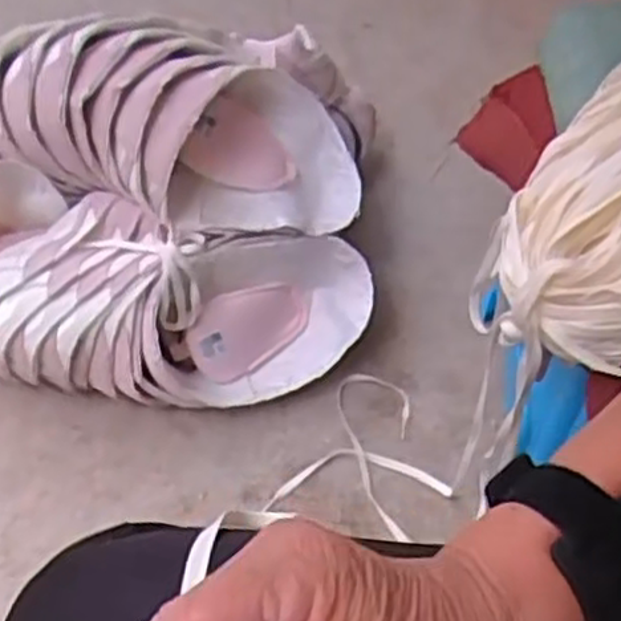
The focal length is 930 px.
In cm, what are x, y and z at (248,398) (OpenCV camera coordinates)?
(-6.0, 8.5, 88.9)

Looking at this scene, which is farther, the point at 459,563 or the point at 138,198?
the point at 138,198

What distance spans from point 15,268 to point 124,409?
0.579ft

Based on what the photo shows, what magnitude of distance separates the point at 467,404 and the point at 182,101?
403 millimetres

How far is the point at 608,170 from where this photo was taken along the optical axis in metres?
0.603

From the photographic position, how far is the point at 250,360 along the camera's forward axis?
89.8 cm

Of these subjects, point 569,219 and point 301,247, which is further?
point 301,247

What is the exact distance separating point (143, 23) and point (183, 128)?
0.117 metres

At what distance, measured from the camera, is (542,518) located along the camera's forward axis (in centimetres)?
28.7

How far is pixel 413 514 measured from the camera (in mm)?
839

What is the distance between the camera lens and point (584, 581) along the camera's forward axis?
11.06 inches

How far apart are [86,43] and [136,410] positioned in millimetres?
345

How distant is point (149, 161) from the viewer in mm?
821

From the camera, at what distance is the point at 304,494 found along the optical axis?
864mm

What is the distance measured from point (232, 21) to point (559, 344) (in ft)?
3.731

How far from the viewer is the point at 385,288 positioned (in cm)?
100.0

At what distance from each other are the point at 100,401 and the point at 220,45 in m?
0.363

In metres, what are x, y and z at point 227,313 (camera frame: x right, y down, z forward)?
(-0.078, 0.004, 0.874)

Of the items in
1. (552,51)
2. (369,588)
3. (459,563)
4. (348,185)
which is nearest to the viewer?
(369,588)

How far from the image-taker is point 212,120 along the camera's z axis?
871 mm

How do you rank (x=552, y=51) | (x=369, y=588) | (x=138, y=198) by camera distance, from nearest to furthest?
1. (x=369, y=588)
2. (x=552, y=51)
3. (x=138, y=198)

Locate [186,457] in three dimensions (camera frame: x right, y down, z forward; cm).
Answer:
(-12.0, 14.2, 88.6)

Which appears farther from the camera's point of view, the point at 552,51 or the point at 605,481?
the point at 552,51
